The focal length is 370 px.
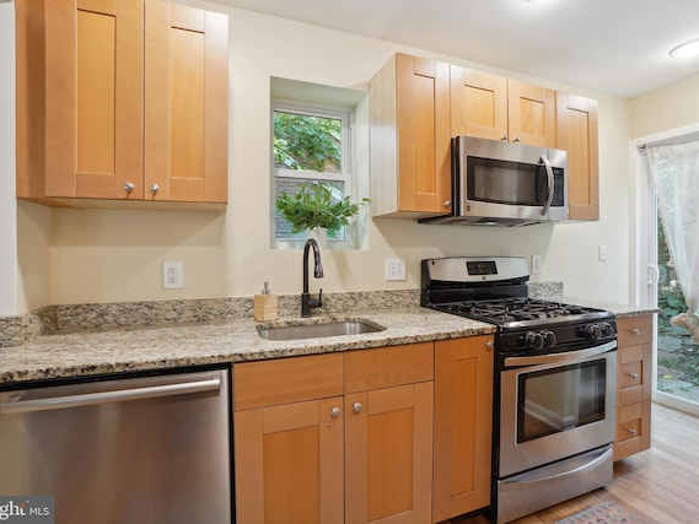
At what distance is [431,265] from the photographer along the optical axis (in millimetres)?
2141

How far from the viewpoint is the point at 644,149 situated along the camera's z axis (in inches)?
111

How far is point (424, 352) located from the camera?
1.47m

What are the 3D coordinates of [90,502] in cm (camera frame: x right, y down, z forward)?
(-78, 73, 115)

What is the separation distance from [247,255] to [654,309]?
223 cm

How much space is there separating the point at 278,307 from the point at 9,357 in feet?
3.22

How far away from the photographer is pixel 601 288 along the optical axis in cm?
279

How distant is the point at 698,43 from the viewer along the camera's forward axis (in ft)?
6.86

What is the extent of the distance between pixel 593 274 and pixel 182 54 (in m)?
2.96

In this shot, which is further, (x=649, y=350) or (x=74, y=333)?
(x=649, y=350)

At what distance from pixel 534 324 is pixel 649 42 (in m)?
1.88

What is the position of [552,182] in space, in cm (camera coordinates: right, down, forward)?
(108, -42, 194)

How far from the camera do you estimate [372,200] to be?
81.1 inches

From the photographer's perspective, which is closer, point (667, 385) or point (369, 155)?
point (369, 155)

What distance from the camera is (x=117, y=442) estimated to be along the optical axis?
3.83 feet

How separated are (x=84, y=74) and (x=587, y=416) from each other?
261cm

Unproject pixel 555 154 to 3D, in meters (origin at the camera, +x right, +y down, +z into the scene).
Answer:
(1.17, -0.61, 2.06)

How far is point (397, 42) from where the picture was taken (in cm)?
217

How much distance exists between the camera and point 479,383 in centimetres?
156

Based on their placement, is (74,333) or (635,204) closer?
(74,333)

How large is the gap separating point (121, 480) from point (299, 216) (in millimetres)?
1214

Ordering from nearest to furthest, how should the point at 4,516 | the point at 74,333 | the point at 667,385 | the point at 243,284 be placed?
the point at 4,516 → the point at 74,333 → the point at 243,284 → the point at 667,385

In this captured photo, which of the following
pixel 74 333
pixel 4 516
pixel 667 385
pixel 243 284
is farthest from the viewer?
pixel 667 385
